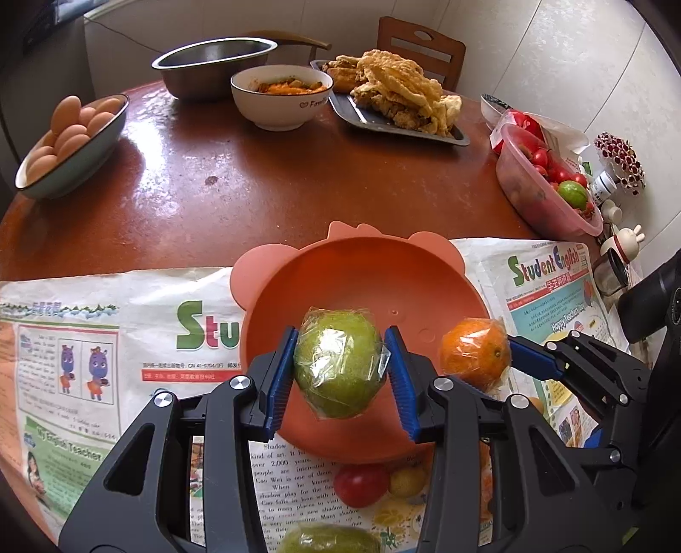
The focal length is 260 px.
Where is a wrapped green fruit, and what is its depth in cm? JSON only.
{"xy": [339, 360], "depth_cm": 9.0}
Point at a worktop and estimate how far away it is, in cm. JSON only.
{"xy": [276, 183], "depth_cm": 21.3}
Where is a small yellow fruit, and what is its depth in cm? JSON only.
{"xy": [406, 480], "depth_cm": 10.4}
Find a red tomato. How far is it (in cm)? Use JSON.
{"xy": [361, 484], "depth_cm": 9.8}
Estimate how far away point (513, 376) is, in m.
0.166
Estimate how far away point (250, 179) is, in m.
0.211
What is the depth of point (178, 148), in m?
0.217
